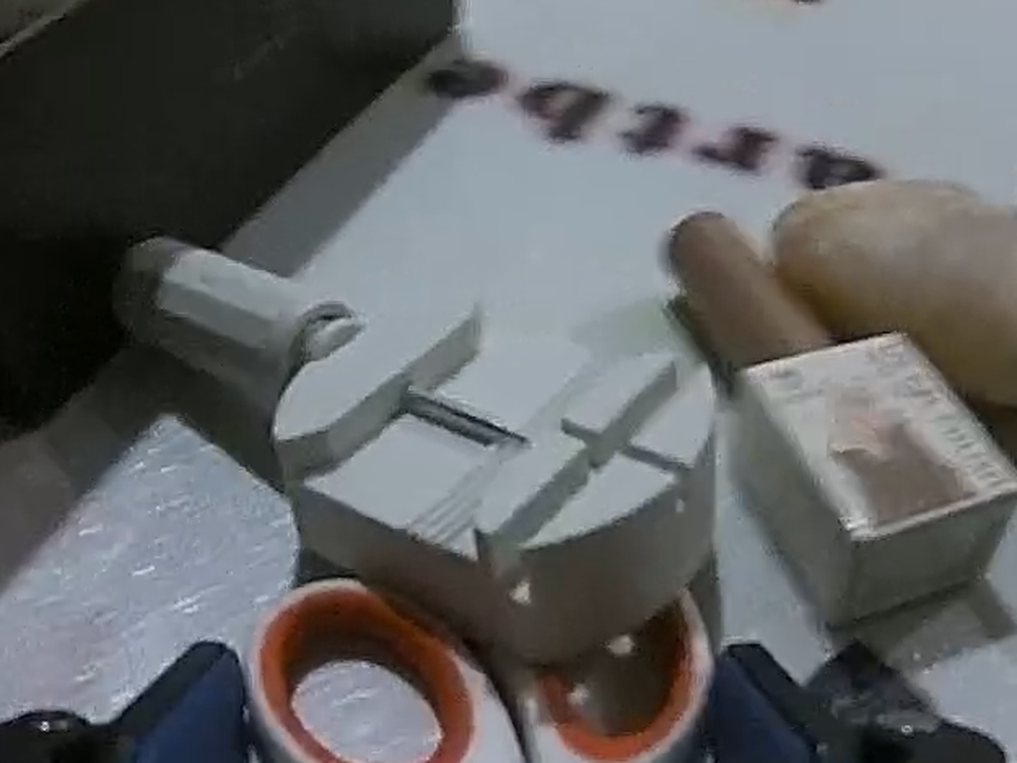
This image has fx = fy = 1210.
Sharing only one half of the picture, left or right, which half would mostly show the brown cylinder at pixel (746, 318)?
Right.

If the photo were a map with north at the top, would the brown cylinder at pixel (746, 318) be south of the white charger block at pixel (881, 487)?
No.

Does the brown cylinder at pixel (746, 318) come before or after the image centre in a left-to-right scan?
After.

